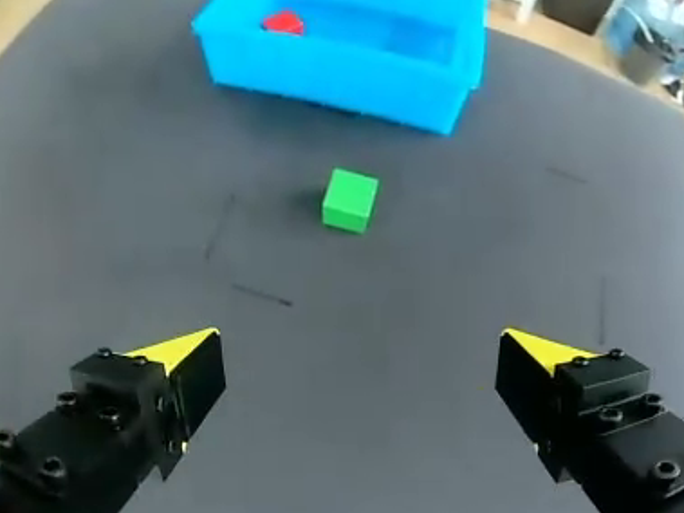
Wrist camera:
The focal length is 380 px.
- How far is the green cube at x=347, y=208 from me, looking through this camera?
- 0.244 meters
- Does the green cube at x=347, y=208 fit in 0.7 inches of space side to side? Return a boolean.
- false
